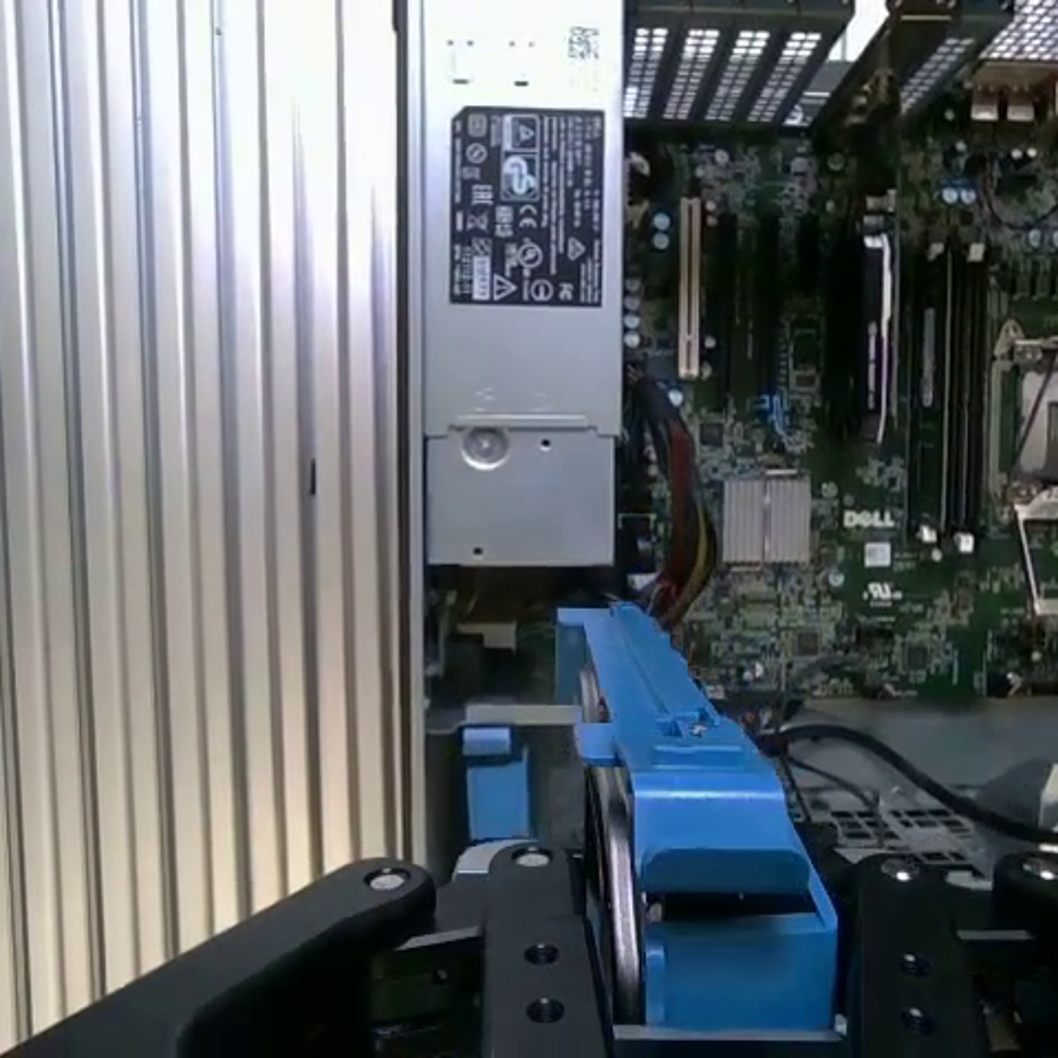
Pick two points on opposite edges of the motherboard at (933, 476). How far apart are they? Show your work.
Real span ≈ 29.6 cm
Opposite edges: (933, 115), (933, 697)
Apparent span = 697 − 115 = 582 px
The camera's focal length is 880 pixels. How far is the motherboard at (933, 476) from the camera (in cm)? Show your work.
Depth = focal length × real span ÷ apparent span = 880 × 29.6 ÷ 582 = 44.8 cm
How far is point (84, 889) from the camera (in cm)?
48.1
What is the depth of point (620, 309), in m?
0.293
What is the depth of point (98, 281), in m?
0.459
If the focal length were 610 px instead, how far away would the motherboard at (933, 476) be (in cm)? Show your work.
Depth = focal length × real span ÷ apparent span = 610 × 29.6 ÷ 582 = 31.0 cm
